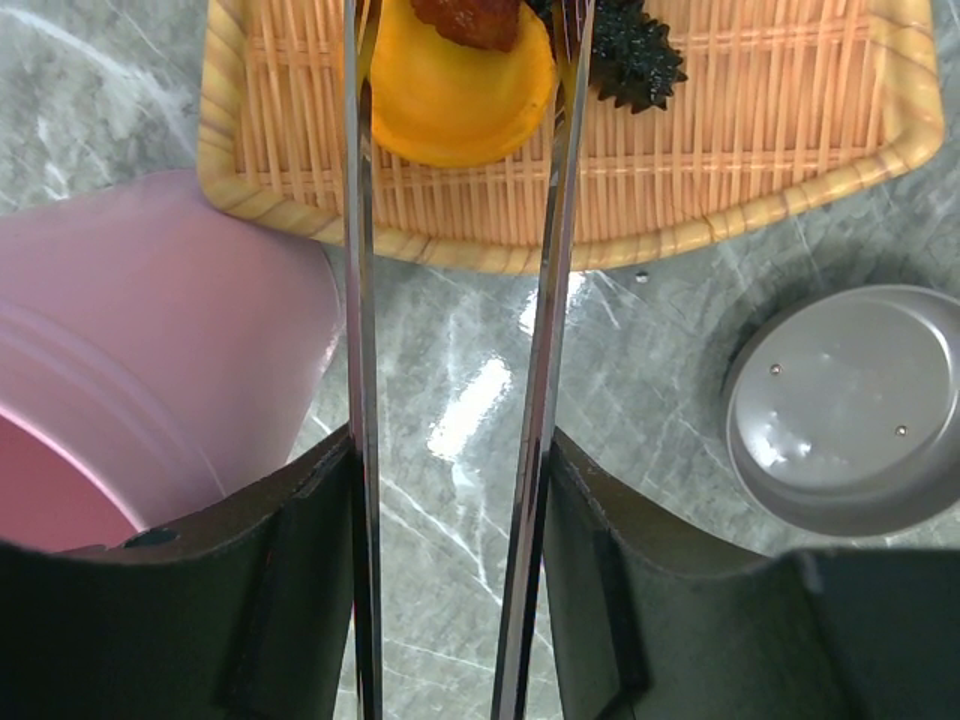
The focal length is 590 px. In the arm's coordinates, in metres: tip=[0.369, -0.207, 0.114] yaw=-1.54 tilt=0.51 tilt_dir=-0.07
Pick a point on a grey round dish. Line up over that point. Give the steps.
Grey round dish: pixel (845, 426)
Where the gripper would land: (453, 315)
Gap right in the image: about 0.177 m
Gap up in the image: about -0.050 m
Image right, in the arm's axes = (cos(yaw), sin(yaw)) = (cos(-1.54), sin(-1.54)) = (0.031, -1.000)
Image up, in the arm's axes = (-sin(yaw), cos(yaw)) = (1.000, 0.031)
Move = gap right * image right + gap up * image up = 0.177 * (0.031, -1.000) + (-0.050) * (1.000, 0.031) = (-0.045, -0.179) m
Goal = tip + move = (0.369, -0.207) + (-0.045, -0.179) = (0.324, -0.386) m
Distance to move = sqrt((-0.045)^2 + (-0.179)^2) = 0.185 m
Lined up before moving (within 0.02 m)? 0.185 >= 0.02, so no
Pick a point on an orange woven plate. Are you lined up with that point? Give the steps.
Orange woven plate: pixel (807, 104)
Where the gripper would land: (453, 315)
Gap right in the image: about 0.120 m
Gap up in the image: about 0.081 m
Image right, in the arm's axes = (cos(yaw), sin(yaw)) = (cos(-1.54), sin(-1.54)) = (0.031, -1.000)
Image up, in the arm's axes = (-sin(yaw), cos(yaw)) = (1.000, 0.031)
Move = gap right * image right + gap up * image up = 0.120 * (0.031, -1.000) + 0.081 * (1.000, 0.031) = (0.085, -0.117) m
Goal = tip + move = (0.369, -0.207) + (0.085, -0.117) = (0.454, -0.324) m
Distance to move = sqrt(0.085^2 + (-0.117)^2) = 0.145 m
Lined up (within 0.02 m)? 0.145 >= 0.02, so no
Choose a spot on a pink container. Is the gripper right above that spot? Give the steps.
Pink container: pixel (171, 329)
Where the gripper would land: (453, 315)
Gap right in the image: about -0.058 m
Gap up in the image: about 0.034 m (as if seen from straight overhead; perspective puts the point's pixel below the landing spot)
Image right, in the arm's axes = (cos(yaw), sin(yaw)) = (cos(-1.54), sin(-1.54)) = (0.031, -1.000)
Image up, in the arm's axes = (-sin(yaw), cos(yaw)) = (1.000, 0.031)
Move = gap right * image right + gap up * image up = -0.058 * (0.031, -1.000) + 0.034 * (1.000, 0.031) = (0.032, 0.059) m
Goal = tip + move = (0.369, -0.207) + (0.032, 0.059) = (0.401, -0.148) m
Distance to move = sqrt(0.032^2 + 0.059^2) = 0.067 m
Lined up (within 0.02 m)? 0.067 >= 0.02, so no
